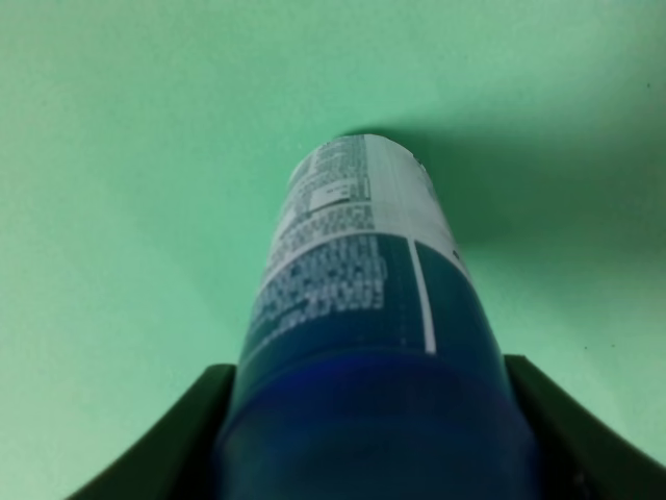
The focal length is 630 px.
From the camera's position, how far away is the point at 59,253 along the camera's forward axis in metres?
0.245

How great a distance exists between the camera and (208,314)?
0.824 feet

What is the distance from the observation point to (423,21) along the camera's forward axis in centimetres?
21.2

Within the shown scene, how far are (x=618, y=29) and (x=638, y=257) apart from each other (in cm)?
8.2

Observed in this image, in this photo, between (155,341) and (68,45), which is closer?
(68,45)

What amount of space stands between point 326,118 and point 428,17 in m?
0.047

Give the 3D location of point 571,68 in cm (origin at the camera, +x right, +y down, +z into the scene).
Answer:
(8.1, -6.0, 21.5)

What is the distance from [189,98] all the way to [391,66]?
7.1 cm

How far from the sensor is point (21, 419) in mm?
271

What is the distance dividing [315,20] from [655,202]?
0.136 meters

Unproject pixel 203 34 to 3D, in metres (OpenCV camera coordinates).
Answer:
(-0.043, -0.072, 0.216)

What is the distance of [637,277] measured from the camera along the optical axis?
0.239 m

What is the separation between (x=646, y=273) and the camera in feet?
0.781

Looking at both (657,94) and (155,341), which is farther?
(155,341)

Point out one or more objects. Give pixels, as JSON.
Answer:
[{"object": "bottle", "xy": [359, 293]}]

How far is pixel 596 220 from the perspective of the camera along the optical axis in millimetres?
232

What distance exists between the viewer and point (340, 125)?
0.224 m
